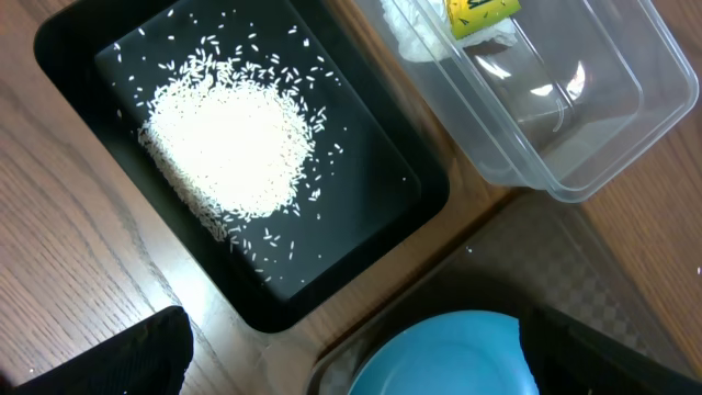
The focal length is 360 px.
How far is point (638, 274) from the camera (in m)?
0.343
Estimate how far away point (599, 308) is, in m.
0.336
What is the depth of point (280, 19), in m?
0.296
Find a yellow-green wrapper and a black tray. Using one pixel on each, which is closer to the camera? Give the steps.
Yellow-green wrapper: pixel (472, 22), depth ≈ 27.5 cm
Black tray: pixel (386, 191), depth ≈ 30.8 cm
Depths: 27.5 < 30.8
Closer: yellow-green wrapper
